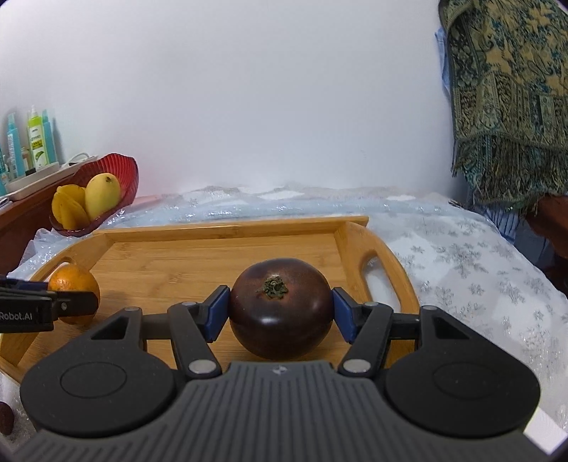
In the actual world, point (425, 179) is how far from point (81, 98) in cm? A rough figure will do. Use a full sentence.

The direct distance between point (425, 179) and point (81, 98) works out to 97 centimeters.

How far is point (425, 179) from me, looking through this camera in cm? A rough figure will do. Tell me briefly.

Point (425, 179) is at a depth of 57 centimeters.

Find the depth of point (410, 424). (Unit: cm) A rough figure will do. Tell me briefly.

The camera's distance to point (410, 424) comes out to 4 centimeters.

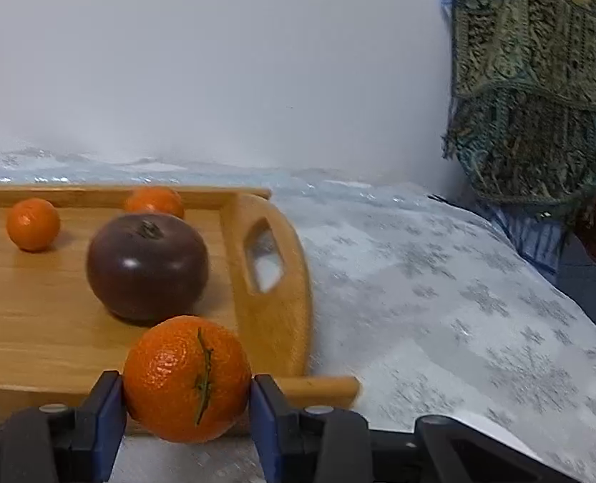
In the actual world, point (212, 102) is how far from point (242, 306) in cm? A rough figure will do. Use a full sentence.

The direct distance between point (212, 102) and point (242, 306) works out to 48 centimeters.

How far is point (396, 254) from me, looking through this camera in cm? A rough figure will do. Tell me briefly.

Point (396, 254) is at a depth of 42 centimeters.

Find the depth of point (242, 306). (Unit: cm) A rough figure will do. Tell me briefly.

The camera's distance to point (242, 306) comes out to 29 centimeters.

